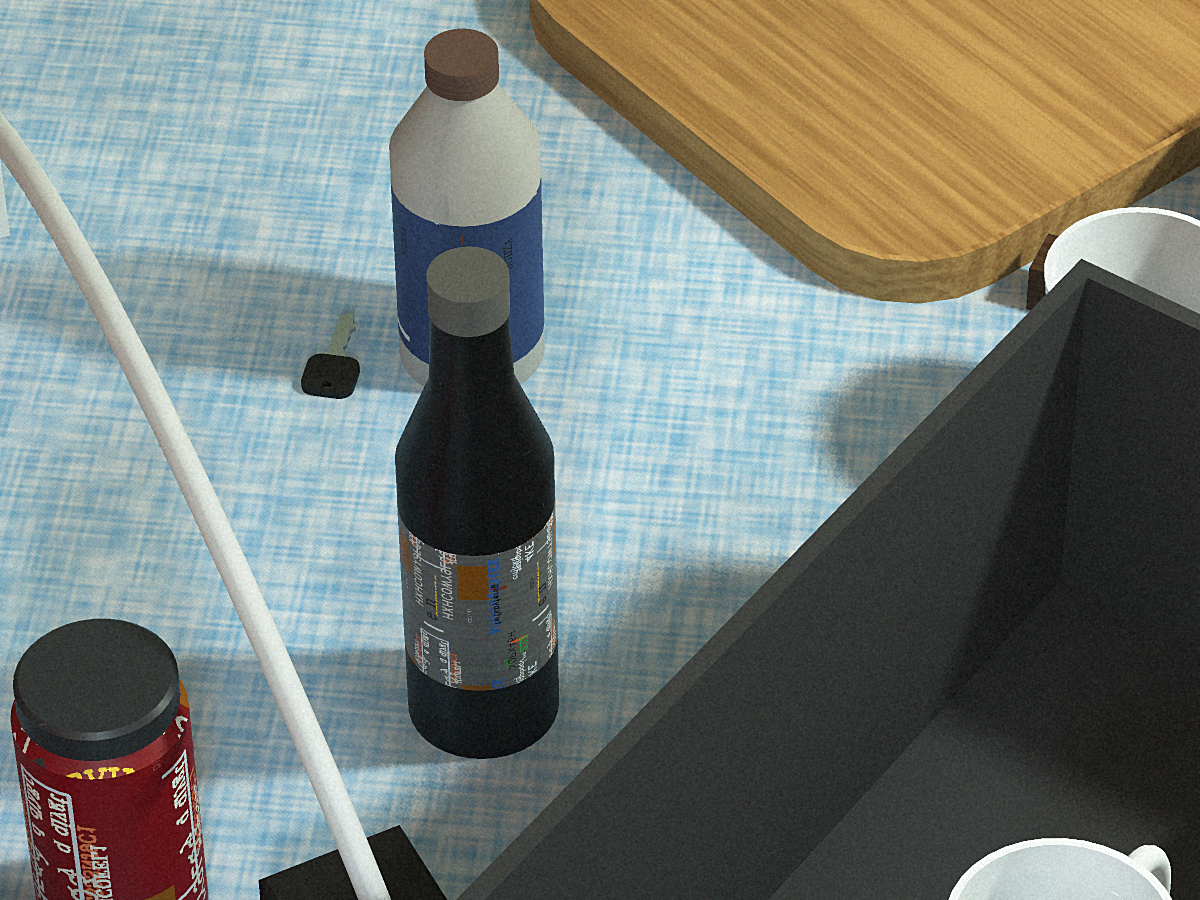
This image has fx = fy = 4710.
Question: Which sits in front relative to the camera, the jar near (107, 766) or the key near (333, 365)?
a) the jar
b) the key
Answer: a

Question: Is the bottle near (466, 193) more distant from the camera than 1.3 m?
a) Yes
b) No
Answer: a

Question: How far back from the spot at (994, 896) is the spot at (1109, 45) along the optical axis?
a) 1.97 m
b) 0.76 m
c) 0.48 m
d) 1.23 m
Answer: c

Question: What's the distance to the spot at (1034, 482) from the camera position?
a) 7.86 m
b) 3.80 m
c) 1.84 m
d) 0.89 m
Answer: c

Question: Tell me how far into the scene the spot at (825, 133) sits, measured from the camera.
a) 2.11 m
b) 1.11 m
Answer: a

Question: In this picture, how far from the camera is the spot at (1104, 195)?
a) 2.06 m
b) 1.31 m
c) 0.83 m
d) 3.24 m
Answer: a

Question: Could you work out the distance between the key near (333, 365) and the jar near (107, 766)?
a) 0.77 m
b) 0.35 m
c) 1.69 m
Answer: b

